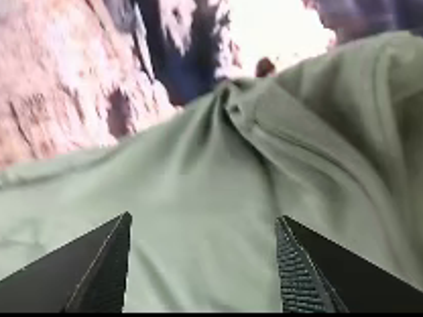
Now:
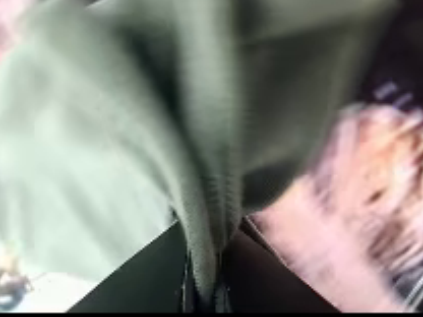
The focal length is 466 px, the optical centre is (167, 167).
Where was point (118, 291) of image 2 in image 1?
on the gripper
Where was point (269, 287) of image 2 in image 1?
on the gripper
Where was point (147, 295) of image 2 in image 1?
on the gripper
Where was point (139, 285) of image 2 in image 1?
on the gripper
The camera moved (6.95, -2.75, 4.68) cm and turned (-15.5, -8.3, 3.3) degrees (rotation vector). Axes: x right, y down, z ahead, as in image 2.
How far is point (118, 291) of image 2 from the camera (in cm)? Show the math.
Match in image 1: it moves with the camera, so can't triangulate
Depth ~ 11.2 cm
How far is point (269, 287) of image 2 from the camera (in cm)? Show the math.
Match in image 1: it moves with the camera, so can't triangulate
Depth ~ 11.5 cm
